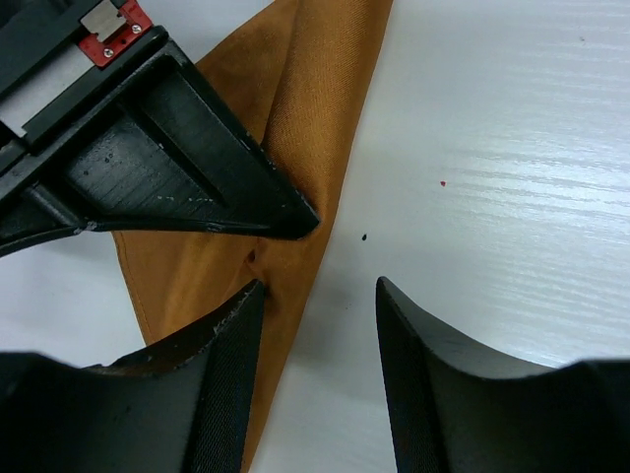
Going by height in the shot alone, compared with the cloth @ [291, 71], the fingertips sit lower.
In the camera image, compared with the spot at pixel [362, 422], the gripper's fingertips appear higher.
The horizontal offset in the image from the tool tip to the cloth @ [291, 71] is 1.0 cm to the left.
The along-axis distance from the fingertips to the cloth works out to 7.7 cm.
